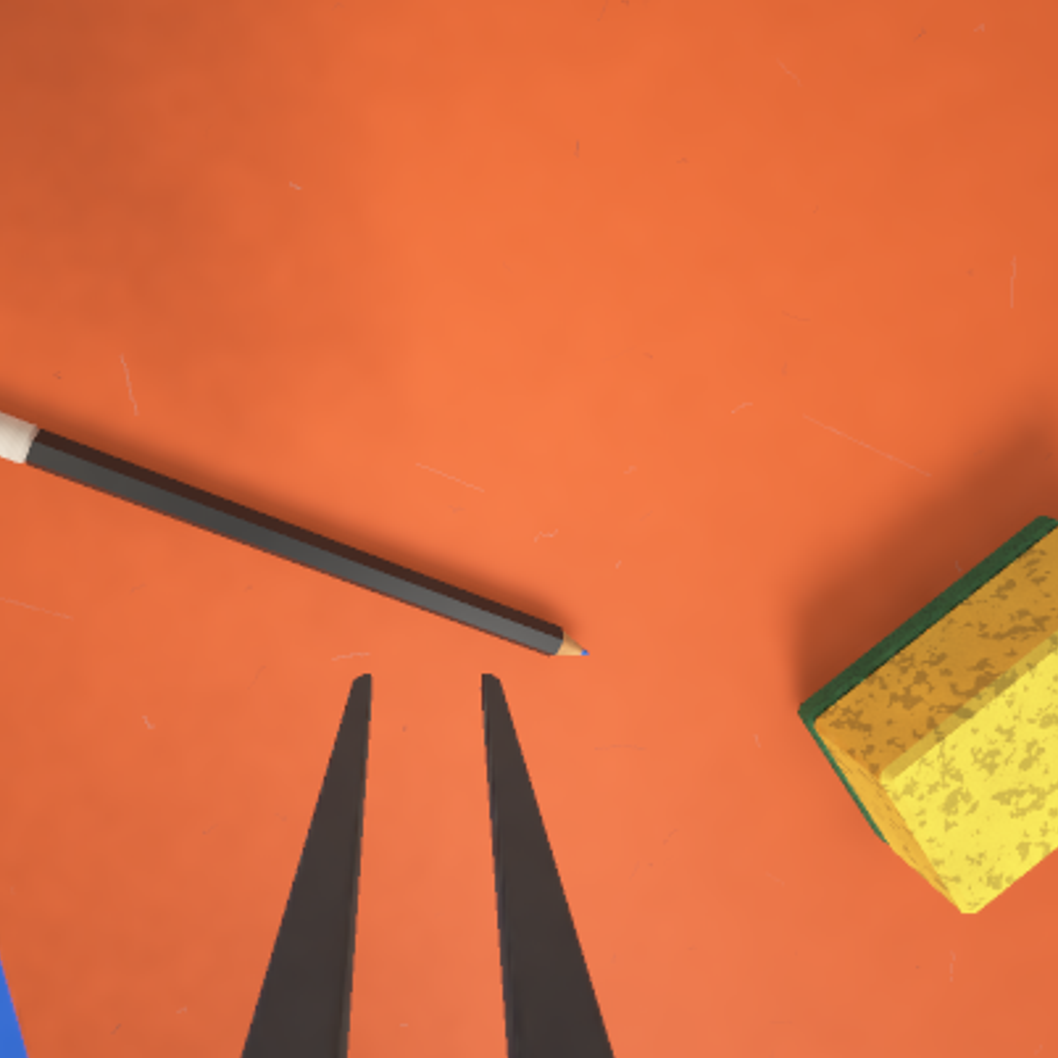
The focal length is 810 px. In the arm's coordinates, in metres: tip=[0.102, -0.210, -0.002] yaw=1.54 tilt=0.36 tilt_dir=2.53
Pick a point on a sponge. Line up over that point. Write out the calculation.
Sponge: pixel (1017, 706)
Going straight down, the gripper lands at: (390, 597)
Offset right in the image ≈ 0.145 m
Offset up in the image ≈ -0.030 m
Image right, in the arm's axes = (cos(yaw), sin(yaw)) = (cos(1.54), sin(1.54)) = (0.031, 1.000)
Image up, in the arm's axes = (-sin(yaw), cos(yaw)) = (-1.000, 0.031)
Move = offset right * image right + offset up * image up = 0.145 * (0.031, 1.000) + (-0.030) * (-1.000, 0.031) = (0.034, 0.144) m
Target = tip + move = (0.102, -0.210) + (0.034, 0.144) = (0.136, -0.066) m
Distance to move = sqrt(0.034^2 + 0.144^2) = 0.148 m
Lined up before the move (within 0.02 m)? 0.148 >= 0.02, so no
